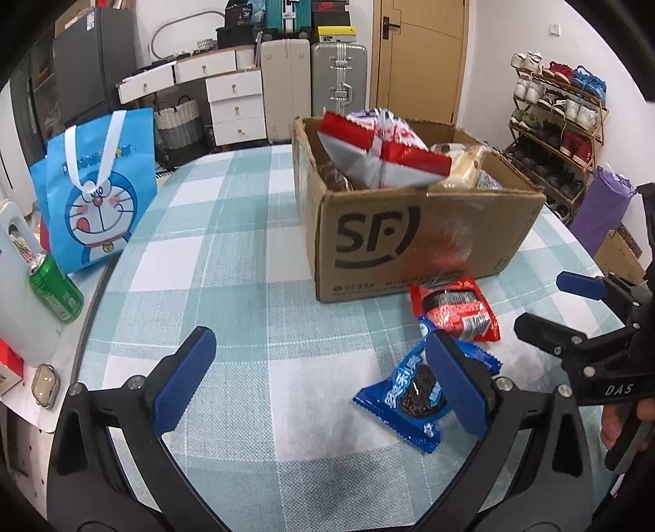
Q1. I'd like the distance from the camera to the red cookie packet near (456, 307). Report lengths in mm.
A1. 163 mm.

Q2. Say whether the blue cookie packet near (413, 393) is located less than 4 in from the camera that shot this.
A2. Nope.

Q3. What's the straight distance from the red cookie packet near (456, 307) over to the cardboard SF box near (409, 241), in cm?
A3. 6.3 cm.

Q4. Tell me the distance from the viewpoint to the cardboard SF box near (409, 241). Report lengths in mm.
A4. 158 mm.

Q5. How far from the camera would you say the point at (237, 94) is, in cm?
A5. 135.2 cm.

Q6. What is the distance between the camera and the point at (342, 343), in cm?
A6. 17.8 cm.

